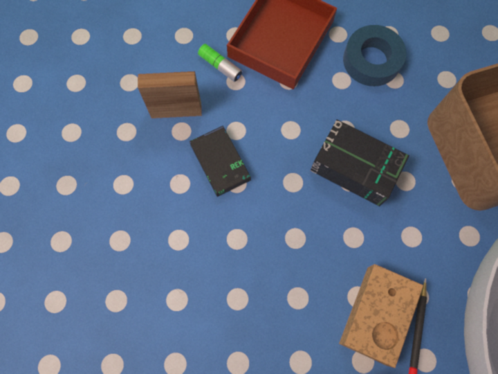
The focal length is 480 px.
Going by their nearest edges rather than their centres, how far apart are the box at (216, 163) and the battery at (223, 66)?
About 5.3 cm
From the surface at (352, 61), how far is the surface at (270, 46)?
About 8.9 cm
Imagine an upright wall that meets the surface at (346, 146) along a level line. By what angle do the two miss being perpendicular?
About 0 degrees
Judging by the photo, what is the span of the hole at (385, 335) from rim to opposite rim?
About 2.3 cm
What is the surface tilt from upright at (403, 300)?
About 90 degrees
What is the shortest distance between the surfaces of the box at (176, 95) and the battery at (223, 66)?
About 3.9 cm
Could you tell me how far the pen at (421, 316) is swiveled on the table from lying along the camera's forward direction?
About 12 degrees
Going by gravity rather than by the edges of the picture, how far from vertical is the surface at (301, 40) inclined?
About 90 degrees
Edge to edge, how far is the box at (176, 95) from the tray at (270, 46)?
About 6.1 cm
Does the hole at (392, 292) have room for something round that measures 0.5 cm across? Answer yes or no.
Yes
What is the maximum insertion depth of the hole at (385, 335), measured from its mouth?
About 0.8 cm
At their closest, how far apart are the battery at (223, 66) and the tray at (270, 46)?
About 0.6 cm
